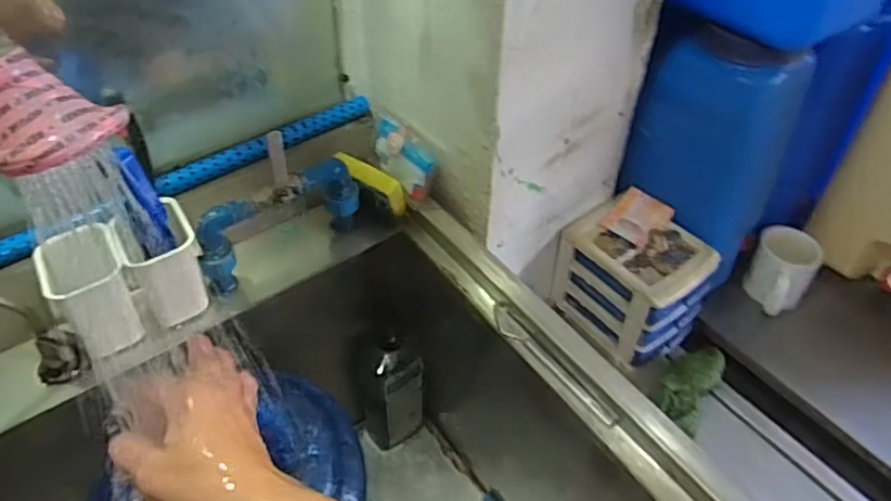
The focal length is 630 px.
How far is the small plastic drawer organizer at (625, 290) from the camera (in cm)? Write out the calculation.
Opposite edges: (573, 222), (690, 333)
Real span ~ 22.6 cm
Span in the image = sqrt((690 - 573)**2 + (333 - 222)**2) = 161 px
Distance = focal length * real span / span in the image = 630 * 22.6 / 161 = 88.4 cm
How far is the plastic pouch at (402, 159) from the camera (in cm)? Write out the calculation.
Opposite edges: (376, 125), (430, 188)
Real span ~ 10.5 cm
Span in the image = sqrt((430 - 376)**2 + (188 - 125)**2) = 83 px
Distance = focal length * real span / span in the image = 630 * 10.5 / 83 = 79.7 cm
